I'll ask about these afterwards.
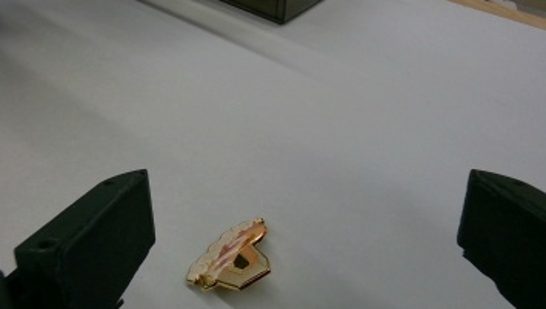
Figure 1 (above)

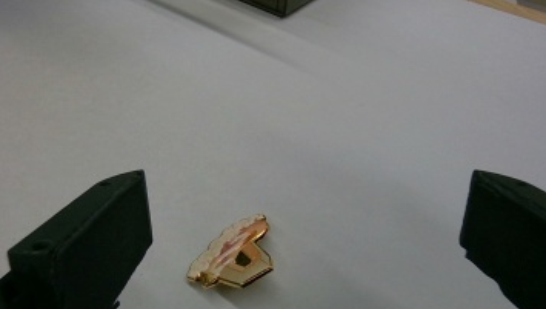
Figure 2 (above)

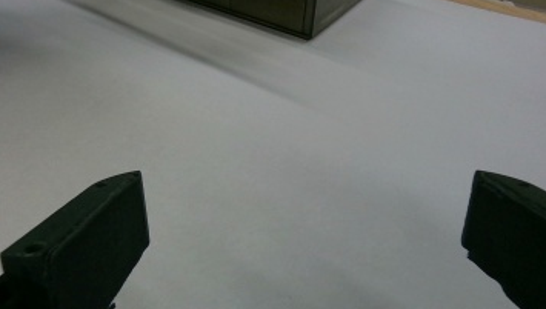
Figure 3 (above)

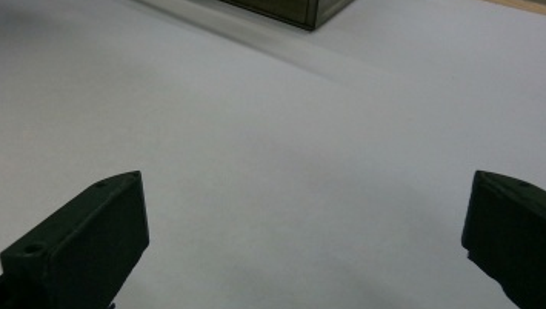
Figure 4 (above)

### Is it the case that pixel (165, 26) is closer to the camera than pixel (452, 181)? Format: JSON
{"result": false}

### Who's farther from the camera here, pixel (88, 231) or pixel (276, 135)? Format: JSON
{"result": "pixel (276, 135)"}

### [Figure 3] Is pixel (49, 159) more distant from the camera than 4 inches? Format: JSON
{"result": true}

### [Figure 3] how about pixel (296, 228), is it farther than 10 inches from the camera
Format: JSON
{"result": false}

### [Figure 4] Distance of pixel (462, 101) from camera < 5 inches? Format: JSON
{"result": false}

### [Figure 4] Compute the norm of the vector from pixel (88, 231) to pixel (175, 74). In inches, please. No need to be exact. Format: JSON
{"result_in": 7}

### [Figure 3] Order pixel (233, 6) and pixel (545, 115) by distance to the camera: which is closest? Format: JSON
{"result": "pixel (545, 115)"}

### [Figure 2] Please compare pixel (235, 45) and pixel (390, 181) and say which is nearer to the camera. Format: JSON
{"result": "pixel (390, 181)"}

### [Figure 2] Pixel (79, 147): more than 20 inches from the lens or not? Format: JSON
{"result": false}

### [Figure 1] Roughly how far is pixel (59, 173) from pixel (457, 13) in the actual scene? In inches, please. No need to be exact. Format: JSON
{"result_in": 14}

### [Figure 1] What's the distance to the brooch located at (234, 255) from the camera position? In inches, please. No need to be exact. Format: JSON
{"result_in": 5}

